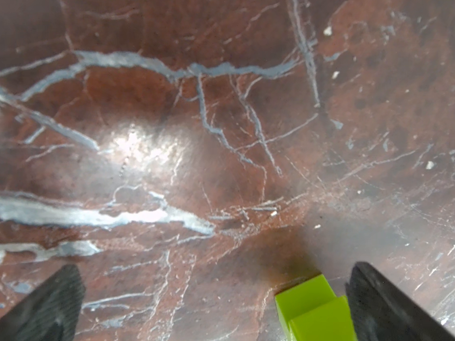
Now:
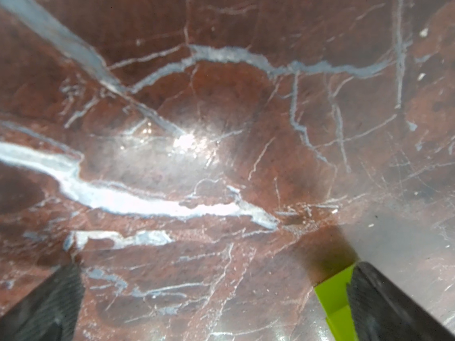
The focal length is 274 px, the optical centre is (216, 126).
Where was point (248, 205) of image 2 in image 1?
[177, 210]
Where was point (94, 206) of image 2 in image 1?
[5, 218]
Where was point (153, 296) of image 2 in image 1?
[92, 309]
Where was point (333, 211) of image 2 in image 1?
[272, 214]
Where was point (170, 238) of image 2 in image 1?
[97, 248]
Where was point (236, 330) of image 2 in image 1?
[193, 340]
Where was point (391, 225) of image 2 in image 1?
[339, 225]
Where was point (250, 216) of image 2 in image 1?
[181, 222]
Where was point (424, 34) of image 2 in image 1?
[328, 32]
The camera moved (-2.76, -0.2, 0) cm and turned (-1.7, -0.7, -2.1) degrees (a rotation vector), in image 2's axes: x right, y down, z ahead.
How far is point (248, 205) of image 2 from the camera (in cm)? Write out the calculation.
Same point in image 1: (177, 210)
Lens distortion: small, but non-square pixels can throw off triangulation
Depth by eye ≈ 10.7 cm
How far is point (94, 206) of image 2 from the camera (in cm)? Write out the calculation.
Same point in image 1: (5, 218)
Lens distortion: small, but non-square pixels can throw off triangulation
Depth by eye ≈ 8.8 cm
